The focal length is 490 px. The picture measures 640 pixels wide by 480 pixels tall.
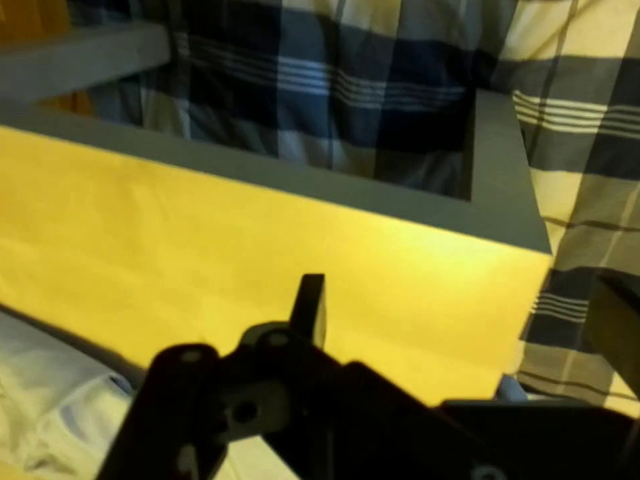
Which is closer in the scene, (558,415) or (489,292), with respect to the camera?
(558,415)

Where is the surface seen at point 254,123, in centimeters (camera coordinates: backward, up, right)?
(-76.1, 17.9, -9.9)

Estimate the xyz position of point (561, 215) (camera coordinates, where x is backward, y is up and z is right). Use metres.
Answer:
(-0.689, 0.036, 0.352)

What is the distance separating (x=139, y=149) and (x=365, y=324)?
0.622ft

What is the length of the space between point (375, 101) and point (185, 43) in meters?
0.299

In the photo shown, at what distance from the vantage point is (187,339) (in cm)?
39.3

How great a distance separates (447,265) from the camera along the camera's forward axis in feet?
0.950

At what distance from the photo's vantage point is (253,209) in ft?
1.027

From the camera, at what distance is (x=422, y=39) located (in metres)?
0.625

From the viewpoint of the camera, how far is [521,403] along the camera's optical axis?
3.71 inches

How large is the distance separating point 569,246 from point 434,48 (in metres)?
0.354

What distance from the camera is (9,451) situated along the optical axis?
19.54 inches

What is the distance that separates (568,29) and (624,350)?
567 mm

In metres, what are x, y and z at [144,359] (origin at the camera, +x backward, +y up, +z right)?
(-0.422, -0.100, -0.146)

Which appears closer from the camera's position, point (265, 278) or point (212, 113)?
point (265, 278)

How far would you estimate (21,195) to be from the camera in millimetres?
368

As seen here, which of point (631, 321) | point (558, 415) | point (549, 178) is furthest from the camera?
point (549, 178)

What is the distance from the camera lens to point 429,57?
63.4cm

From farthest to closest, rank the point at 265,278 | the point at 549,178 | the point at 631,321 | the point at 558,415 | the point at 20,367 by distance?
1. the point at 549,178
2. the point at 20,367
3. the point at 265,278
4. the point at 631,321
5. the point at 558,415

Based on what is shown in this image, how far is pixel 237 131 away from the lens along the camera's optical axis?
77.9cm

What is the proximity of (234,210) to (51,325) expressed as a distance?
227mm

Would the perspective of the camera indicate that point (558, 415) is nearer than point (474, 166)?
Yes

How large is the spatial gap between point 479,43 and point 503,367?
454 mm
